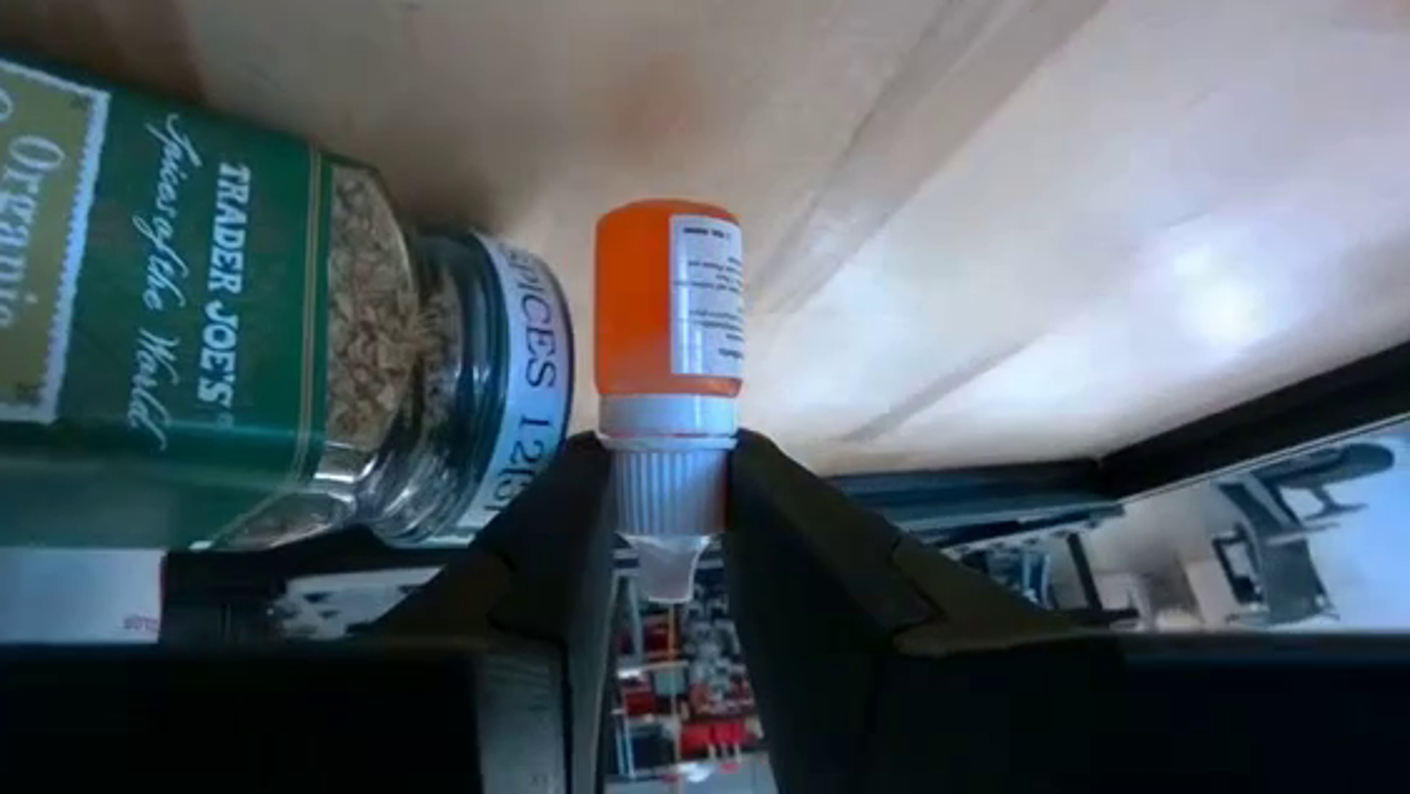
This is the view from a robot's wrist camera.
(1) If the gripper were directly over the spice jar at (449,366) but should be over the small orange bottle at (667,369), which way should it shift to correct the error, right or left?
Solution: Right
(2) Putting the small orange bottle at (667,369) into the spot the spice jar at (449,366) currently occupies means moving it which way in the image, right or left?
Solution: Left
